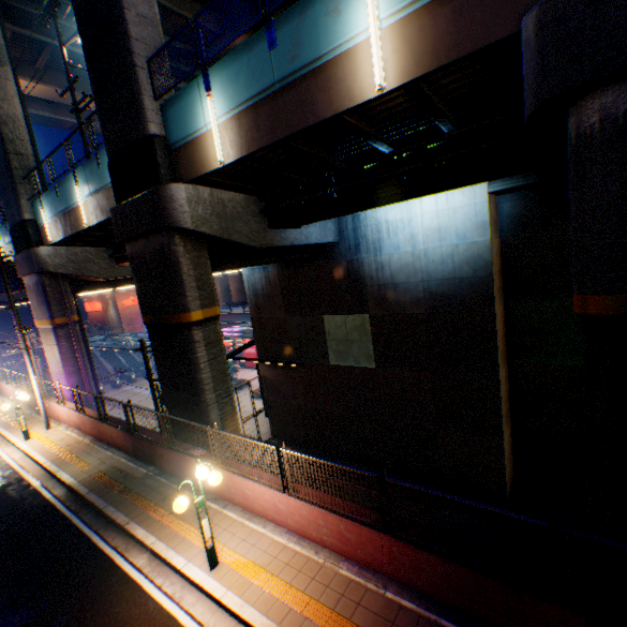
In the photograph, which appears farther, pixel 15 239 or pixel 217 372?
pixel 15 239

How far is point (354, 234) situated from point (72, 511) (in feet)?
52.0

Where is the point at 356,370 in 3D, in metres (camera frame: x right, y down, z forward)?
(2.43, 3.25, 19.59)

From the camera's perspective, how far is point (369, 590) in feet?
21.1

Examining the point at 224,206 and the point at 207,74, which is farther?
the point at 224,206

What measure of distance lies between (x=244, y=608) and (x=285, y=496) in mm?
2102

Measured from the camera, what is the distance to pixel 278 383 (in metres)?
23.7

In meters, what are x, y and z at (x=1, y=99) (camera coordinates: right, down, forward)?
(-17.07, -11.72, 18.68)

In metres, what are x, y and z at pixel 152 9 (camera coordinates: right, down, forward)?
(-5.19, -9.80, 11.09)

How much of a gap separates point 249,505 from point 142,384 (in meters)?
40.6

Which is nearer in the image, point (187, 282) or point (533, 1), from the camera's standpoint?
point (533, 1)

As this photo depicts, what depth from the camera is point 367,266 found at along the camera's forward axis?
17843 mm

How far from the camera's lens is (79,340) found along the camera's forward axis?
69.6 ft

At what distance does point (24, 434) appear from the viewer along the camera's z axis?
16.6 meters

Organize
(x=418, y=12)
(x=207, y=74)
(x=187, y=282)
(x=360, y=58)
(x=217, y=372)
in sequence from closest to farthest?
(x=418, y=12) < (x=360, y=58) < (x=207, y=74) < (x=187, y=282) < (x=217, y=372)

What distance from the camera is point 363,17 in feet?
22.7

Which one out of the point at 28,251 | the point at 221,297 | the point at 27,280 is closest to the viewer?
the point at 28,251

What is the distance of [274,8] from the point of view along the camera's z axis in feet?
25.8

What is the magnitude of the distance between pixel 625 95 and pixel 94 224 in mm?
18062

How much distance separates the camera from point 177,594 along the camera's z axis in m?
7.10

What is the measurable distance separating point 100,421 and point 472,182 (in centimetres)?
1656

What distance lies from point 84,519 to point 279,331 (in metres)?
14.2

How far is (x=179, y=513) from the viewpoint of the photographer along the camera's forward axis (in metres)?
9.27
